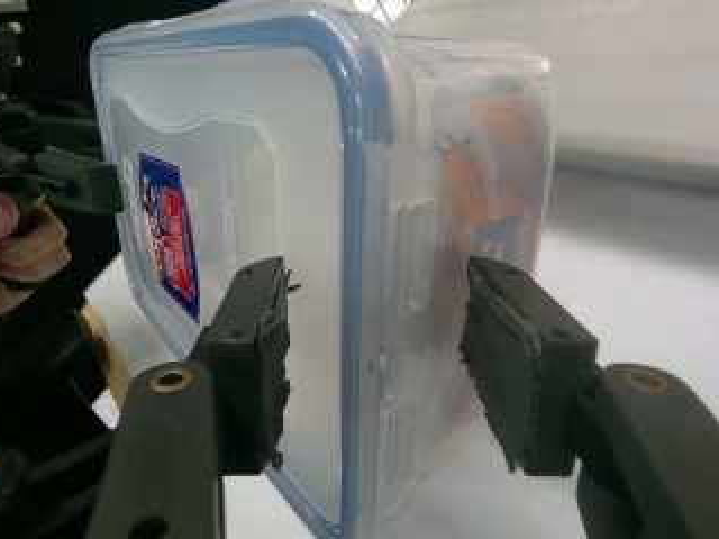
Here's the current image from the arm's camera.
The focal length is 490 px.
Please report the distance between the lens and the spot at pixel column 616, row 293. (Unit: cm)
21.8 cm
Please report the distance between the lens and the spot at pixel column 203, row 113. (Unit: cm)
16.5 cm
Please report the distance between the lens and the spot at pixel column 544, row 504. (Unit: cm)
18.8 cm
